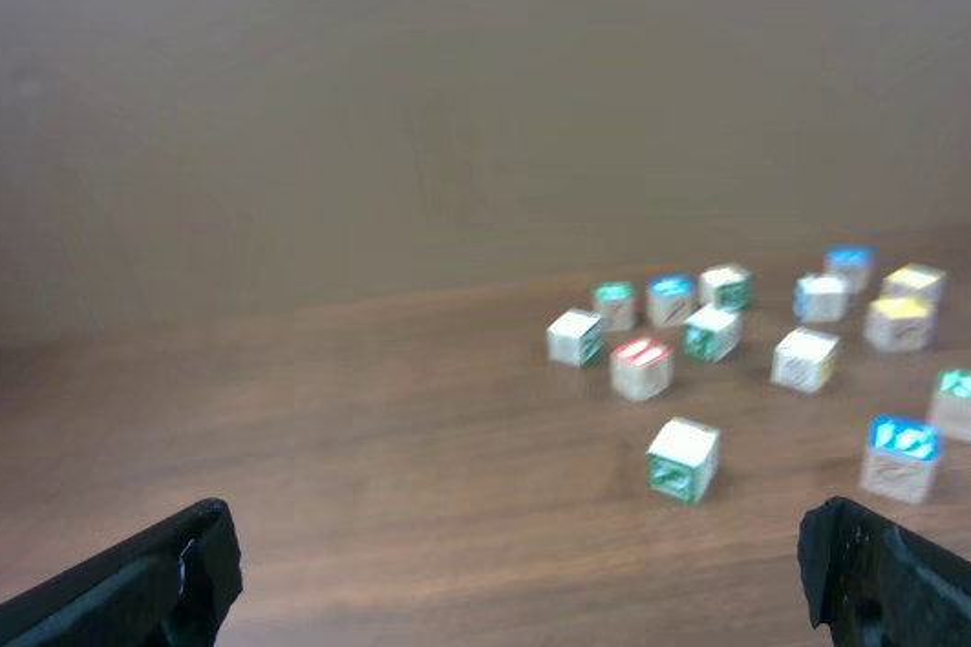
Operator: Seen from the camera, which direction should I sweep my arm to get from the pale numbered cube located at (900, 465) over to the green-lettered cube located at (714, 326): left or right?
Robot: left
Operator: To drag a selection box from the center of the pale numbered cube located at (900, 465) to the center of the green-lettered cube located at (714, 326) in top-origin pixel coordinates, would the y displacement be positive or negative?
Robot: negative
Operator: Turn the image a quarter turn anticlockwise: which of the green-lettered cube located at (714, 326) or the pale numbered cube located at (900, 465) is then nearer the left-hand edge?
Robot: the green-lettered cube
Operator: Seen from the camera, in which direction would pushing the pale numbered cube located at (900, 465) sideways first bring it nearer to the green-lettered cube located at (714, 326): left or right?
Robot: left
